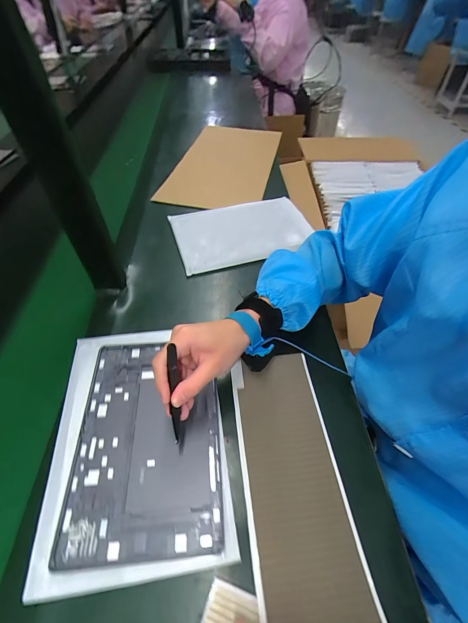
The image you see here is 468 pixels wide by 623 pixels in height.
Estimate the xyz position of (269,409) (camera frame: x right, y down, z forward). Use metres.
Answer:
(0.050, 0.141, 0.431)

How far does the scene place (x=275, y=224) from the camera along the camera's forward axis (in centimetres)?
65.5

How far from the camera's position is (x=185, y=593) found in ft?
0.929

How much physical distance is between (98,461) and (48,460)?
7.0 centimetres

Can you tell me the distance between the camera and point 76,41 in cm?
195.3

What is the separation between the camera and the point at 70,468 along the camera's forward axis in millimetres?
343

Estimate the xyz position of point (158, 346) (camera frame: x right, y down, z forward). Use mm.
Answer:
(-113, 53, 450)

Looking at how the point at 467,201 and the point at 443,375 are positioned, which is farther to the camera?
the point at 443,375

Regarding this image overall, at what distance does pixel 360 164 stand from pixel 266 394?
1141 mm

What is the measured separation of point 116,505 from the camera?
0.321 meters

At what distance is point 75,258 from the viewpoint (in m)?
0.475

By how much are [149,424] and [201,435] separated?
0.068m

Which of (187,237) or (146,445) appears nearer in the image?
(146,445)

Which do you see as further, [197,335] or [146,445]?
[146,445]

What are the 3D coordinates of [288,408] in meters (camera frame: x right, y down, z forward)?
(0.078, 0.140, 0.431)

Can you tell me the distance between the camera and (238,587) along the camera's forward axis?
28.2 centimetres

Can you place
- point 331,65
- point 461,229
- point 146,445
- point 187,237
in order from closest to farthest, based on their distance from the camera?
1. point 461,229
2. point 146,445
3. point 187,237
4. point 331,65

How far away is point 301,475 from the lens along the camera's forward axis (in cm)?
39.0

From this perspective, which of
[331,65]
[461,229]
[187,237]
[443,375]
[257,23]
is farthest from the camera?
[331,65]

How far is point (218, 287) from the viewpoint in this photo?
543 millimetres

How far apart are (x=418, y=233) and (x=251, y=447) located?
0.324 metres

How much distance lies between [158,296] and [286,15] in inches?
80.37

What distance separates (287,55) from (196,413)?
2.041 metres
